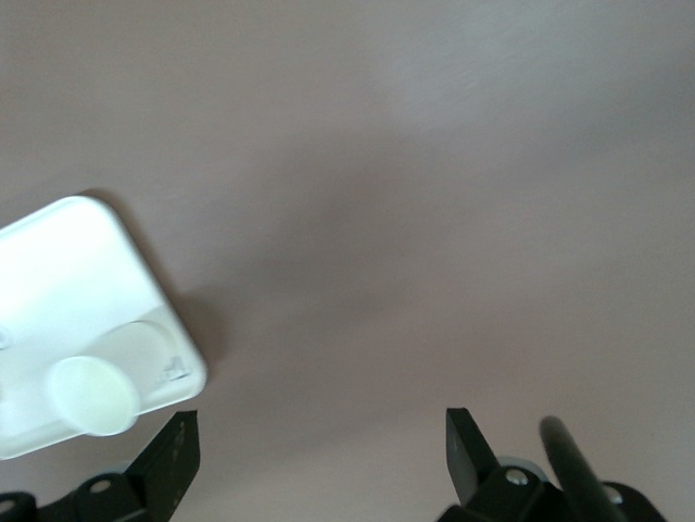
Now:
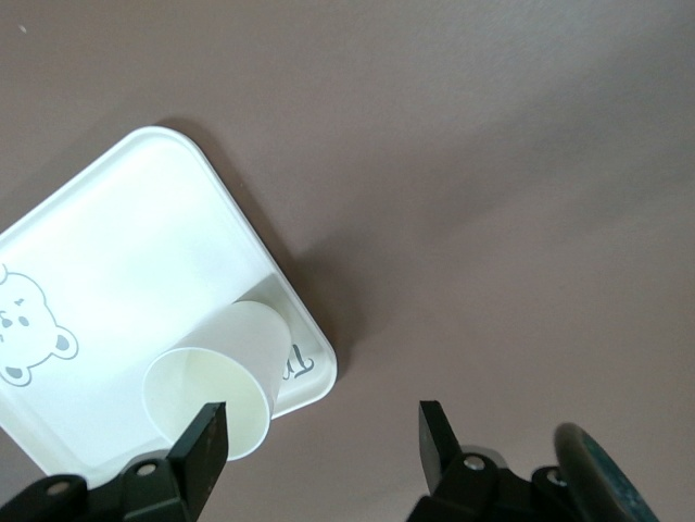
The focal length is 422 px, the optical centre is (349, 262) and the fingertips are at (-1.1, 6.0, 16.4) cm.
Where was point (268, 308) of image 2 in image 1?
[156, 329]
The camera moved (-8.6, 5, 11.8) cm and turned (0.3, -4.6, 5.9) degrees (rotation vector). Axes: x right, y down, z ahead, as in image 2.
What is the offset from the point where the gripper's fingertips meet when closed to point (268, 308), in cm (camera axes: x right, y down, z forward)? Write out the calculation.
Match in image 1: (156, 329)
Lens distortion: small
With the camera's turn undone = (156, 329) rotated by (-0.3, 4.6, -5.9) degrees = (203, 346)
Parallax in x = 203 − 268 = -65 px
Pixels from centre = 203 − 349 = -146 px
Depth = (focal length × move right − pixels from centre × move ahead) ÷ parallax = (422 × (-8.6) − (-146) × 11.8) ÷ (-65) = (-3629.2 − (-1722.8)) ÷ (-65) = -1906.4 ÷ (-65) = 29.3 cm
Right of the camera = (x − centre x) × depth ÷ focal length = (268 − 349) × 29.3 ÷ 422 = -5.6 cm
Down from the camera = (y − centre y) × depth ÷ focal length = (308 − 262) × 29.3 ÷ 422 = 3.2 cm
Offset = (right, down, depth) − fingertips = (-5.6, 3.2, 29.3) − (-1.1, 6.0, 16.4) = (-4.5, -2.8, 12.9) cm
Would the fingertips close on that exact spot? no
